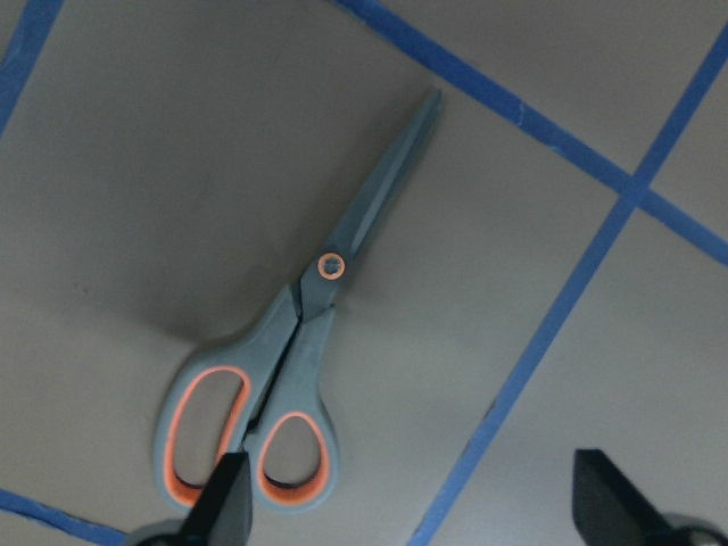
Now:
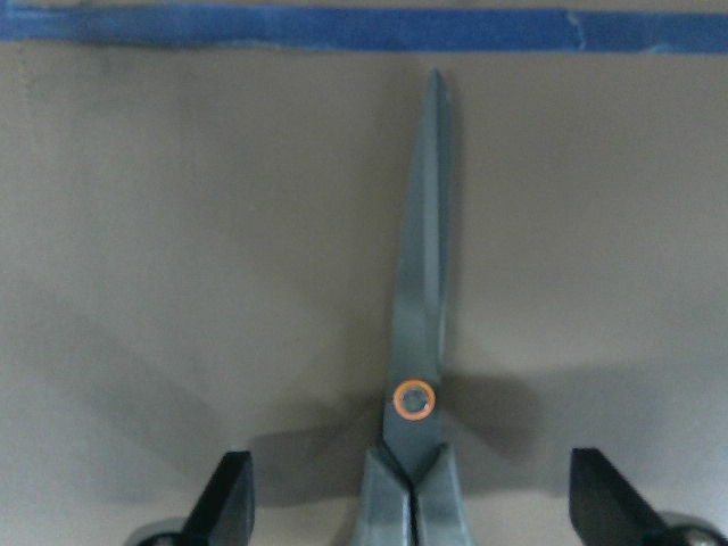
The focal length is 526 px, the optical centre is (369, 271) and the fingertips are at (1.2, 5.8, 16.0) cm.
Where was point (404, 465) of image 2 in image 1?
[305, 301]
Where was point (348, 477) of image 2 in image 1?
[267, 292]
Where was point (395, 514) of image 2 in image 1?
[284, 328]
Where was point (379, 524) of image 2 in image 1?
[272, 329]
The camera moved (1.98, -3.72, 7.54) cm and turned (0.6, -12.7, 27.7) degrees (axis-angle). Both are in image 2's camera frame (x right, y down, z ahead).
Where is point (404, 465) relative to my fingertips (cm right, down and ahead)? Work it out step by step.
Match in image 1: (305, 301)
Lens distortion: small
With the camera's turn undone = (305, 301) rotated by (-0.6, 12.7, -27.7) degrees = (440, 305)
Shift in y = 305 - 465 = -160 px
Pixels from centre = 305 - 271 = 34 px
Depth = (focal length · move down - pixels from centre · move ahead) / shift = (526 · (-3.72) - 34 · 7.54) / (-160) = (-1956.72 - 256.36) / (-160) = -2213.08 / (-160) = 13.8 cm
Right of the camera = (x - centre x) · depth / focal length = (404 - 369) · 13.8 / 526 = 0.9 cm
Down from the camera = (y - centre y) · depth / focal length = (465 - 271) · 13.8 / 526 = 5.1 cm
From the fingertips = (right, down, depth) - fingertips = (0.9, 5.1, 13.8) - (1.2, 5.8, 16.0) = (-0.3, -0.7, -2.2) cm
Would closing now pinch that exact spot? yes
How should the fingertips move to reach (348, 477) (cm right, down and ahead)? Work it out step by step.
Match in image 1: (267, 292)
Lens distortion: small
With the camera's turn undone = (267, 292) rotated by (-0.6, 12.7, -27.7) degrees = (403, 314)
Shift in y = 314 - 477 = -163 px
Pixels from centre = 314 - 271 = 43 px
Depth = (focal length · move down - pixels from centre · move ahead) / shift = (526 · (-3.72) - 43 · 7.54) / (-163) = (-1956.72 - 324.22) / (-163) = -2280.94 / (-163) = 14.0 cm
Right of the camera = (x - centre x) · depth / focal length = (348 - 369) · 14.0 / 526 = -0.6 cm
Down from the camera = (y - centre y) · depth / focal length = (477 - 271) · 14.0 / 526 = 5.5 cm
From the fingertips = (right, down, depth) - fingertips = (-0.6, 5.5, 14.0) - (1.2, 5.8, 16.0) = (-1.8, -0.3, -2.0) cm
Would closing now pinch that exact spot? yes
